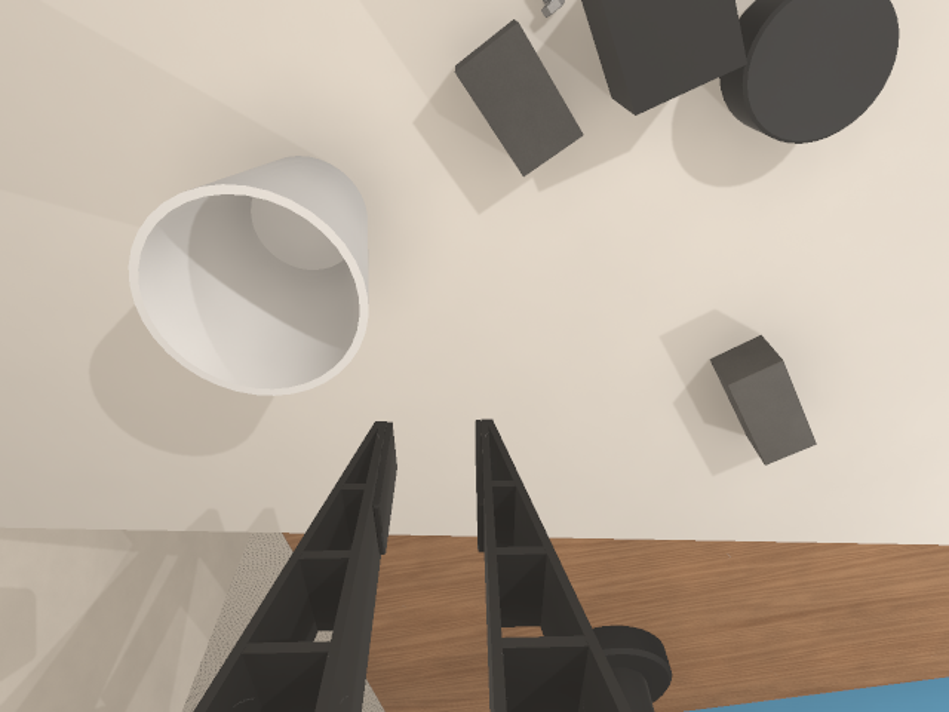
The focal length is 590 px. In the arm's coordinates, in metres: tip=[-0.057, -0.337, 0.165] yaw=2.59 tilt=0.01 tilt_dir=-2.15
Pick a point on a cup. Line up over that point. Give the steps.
Cup: at (258, 276)
Going straight down, the gripper lands at: (446, 257)
Error right in the picture ≈ -0.081 m
Error up in the picture ≈ 0.003 m
Picture right, in the arm's axes = (cos(yaw), sin(yaw)) = (cos(2.59), sin(2.59)) = (-0.852, 0.524)
Picture up, in the arm's axes = (-sin(yaw), cos(yaw)) = (-0.524, -0.852)
Move = error right × picture right + error up × picture up = -0.081 × (-0.852, 0.524) + 0.003 × (-0.524, -0.852) = (0.067, -0.045) m
New position = tip + move = (-0.057, -0.337) + (0.067, -0.045) = (0.010, -0.382) m
Distance to move = √(0.067² + (-0.045)²) = 0.081 m
Lined up to begin with (within 0.02 m)? 0.081 ≥ 0.02, so no
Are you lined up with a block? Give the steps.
Block: at (518, 98)
Going straight down, the gripper lands at: (446, 257)
Error right in the picture ≈ 0.031 m
Error up in the picture ≈ 0.073 m
Picture right, in the arm's axes = (cos(yaw), sin(yaw)) = (cos(2.59), sin(2.59)) = (-0.852, 0.524)
Picture up, in the arm's axes = (-sin(yaw), cos(yaw)) = (-0.524, -0.852)
Move = error right × picture right + error up × picture up = 0.031 × (-0.852, 0.524) + 0.073 × (-0.524, -0.852) = (-0.065, -0.046) m
New position = tip + move = (-0.057, -0.337) + (-0.065, -0.046) = (-0.122, -0.383) m
Distance to move = √((-0.065)² + (-0.046)²) = 0.080 m
Lined up (within 0.02 m)? 0.080 ≥ 0.02, so no
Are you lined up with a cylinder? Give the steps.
Cylinder: at (811, 66)
Going straight down, the gripper lands at: (446, 257)
Error right in the picture ≈ 0.139 m
Error up in the picture ≈ 0.083 m
Picture right, in the arm's axes = (cos(yaw), sin(yaw)) = (cos(2.59), sin(2.59)) = (-0.852, 0.524)
Picture up, in the arm's axes = (-sin(yaw), cos(yaw)) = (-0.524, -0.852)
Move = error right × picture right + error up × picture up = 0.139 × (-0.852, 0.524) + 0.083 × (-0.524, -0.852) = (-0.162, 0.002) m
New position = tip + move = (-0.057, -0.337) + (-0.162, 0.002) = (-0.219, -0.335) m
Distance to move = √((-0.162)² + 0.002²) = 0.162 m
Lined up (within 0.02 m)? 0.162 ≥ 0.02, so no
